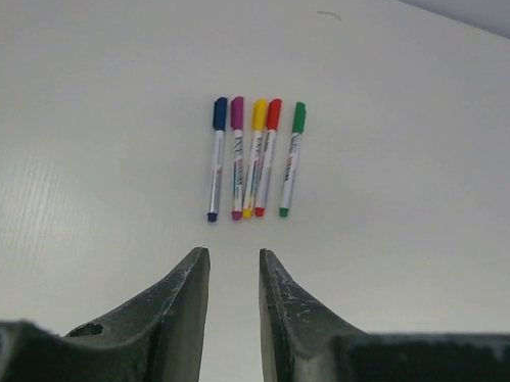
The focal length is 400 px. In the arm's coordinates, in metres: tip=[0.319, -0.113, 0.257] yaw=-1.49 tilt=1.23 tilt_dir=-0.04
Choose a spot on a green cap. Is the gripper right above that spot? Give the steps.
Green cap: at (299, 110)
Spot straight below the gripper: (173, 313)
Gap right in the picture ~ 0.128 m
Gap up in the picture ~ 0.233 m
Picture right, in the arm's axes = (cos(yaw), sin(yaw)) = (cos(-1.49), sin(-1.49)) = (0.081, -0.997)
Picture up, in the arm's axes = (-sin(yaw), cos(yaw)) = (0.997, 0.081)
Move = gap right * picture right + gap up * picture up = 0.128 * (0.081, -0.997) + 0.233 * (0.997, 0.081) = (0.243, -0.109) m
New position = tip + move = (0.319, -0.113) + (0.243, -0.109) = (0.562, -0.222) m
Distance to move = sqrt(0.243**2 + (-0.109)**2) = 0.266 m
Lined up (within 0.02 m)? 0.266 >= 0.02, so no
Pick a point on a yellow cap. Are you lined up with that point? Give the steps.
Yellow cap: at (262, 104)
Spot straight below the gripper: (173, 313)
Gap right in the picture ~ 0.082 m
Gap up in the picture ~ 0.232 m
Picture right, in the arm's axes = (cos(yaw), sin(yaw)) = (cos(-1.49), sin(-1.49)) = (0.081, -0.997)
Picture up, in the arm's axes = (-sin(yaw), cos(yaw)) = (0.997, 0.081)
Move = gap right * picture right + gap up * picture up = 0.082 * (0.081, -0.997) + 0.232 * (0.997, 0.081) = (0.238, -0.063) m
New position = tip + move = (0.319, -0.113) + (0.238, -0.063) = (0.557, -0.176) m
Distance to move = sqrt(0.238**2 + (-0.063)**2) = 0.246 m
Lined up (within 0.02 m)? 0.246 >= 0.02, so no
